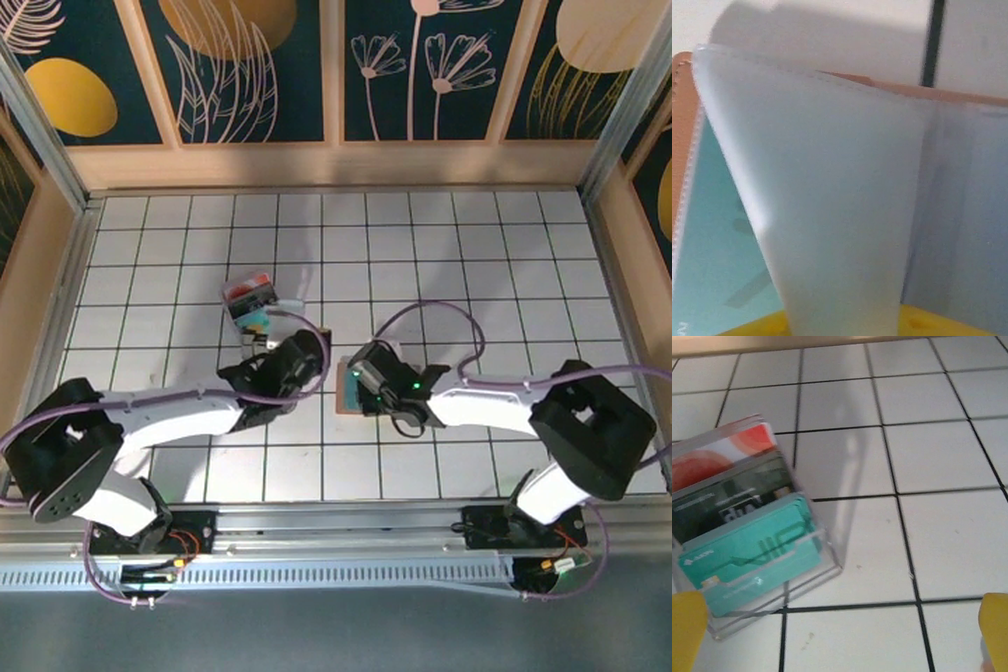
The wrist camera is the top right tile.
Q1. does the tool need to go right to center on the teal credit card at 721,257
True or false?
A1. false

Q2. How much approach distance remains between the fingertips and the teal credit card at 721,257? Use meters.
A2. 0.020 meters

